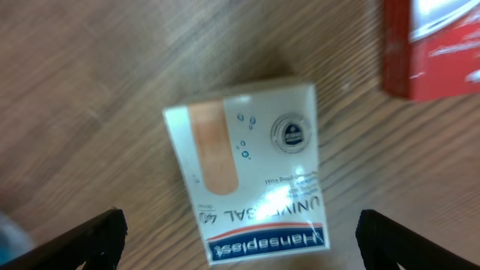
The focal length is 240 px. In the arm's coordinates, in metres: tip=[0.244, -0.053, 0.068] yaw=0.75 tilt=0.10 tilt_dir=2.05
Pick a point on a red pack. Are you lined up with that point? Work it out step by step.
Red pack: pixel (432, 26)
Spot straight below the gripper: (235, 173)
Offset right in the image ≈ 0.098 m
Offset up in the image ≈ 0.076 m
Image right, in the arm's axes = (cos(yaw), sin(yaw)) = (cos(0.75), sin(0.75)) = (0.732, 0.682)
Image up, in the arm's axes = (-sin(yaw), cos(yaw)) = (-0.682, 0.732)
Move = offset right · image right + offset up · image up = 0.098 · (0.732, 0.682) + 0.076 · (-0.682, 0.732) = (0.020, 0.122) m
Goal = tip + move = (0.244, -0.053) + (0.020, 0.122) = (0.264, 0.069) m
Length of the move = √(0.020² + 0.122²) = 0.124 m
Lined up (within 0.02 m)? 0.124 ≥ 0.02, so no
